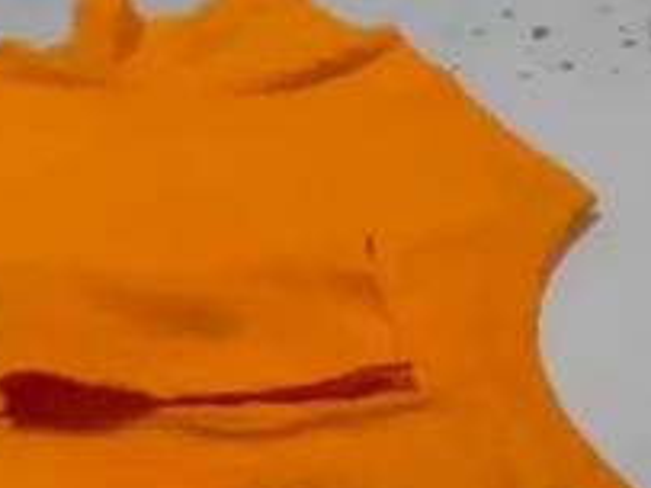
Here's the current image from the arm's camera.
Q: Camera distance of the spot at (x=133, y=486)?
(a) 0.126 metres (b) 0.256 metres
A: b
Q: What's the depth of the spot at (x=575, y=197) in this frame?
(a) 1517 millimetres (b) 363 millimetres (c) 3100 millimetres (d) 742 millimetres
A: b
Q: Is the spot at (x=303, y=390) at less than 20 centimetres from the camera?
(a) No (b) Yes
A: a
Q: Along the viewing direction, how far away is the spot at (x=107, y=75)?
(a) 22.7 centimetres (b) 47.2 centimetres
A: b
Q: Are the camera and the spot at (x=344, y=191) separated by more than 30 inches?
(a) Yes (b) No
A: b
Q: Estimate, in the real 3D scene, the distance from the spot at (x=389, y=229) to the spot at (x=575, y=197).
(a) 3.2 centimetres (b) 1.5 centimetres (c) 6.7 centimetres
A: c
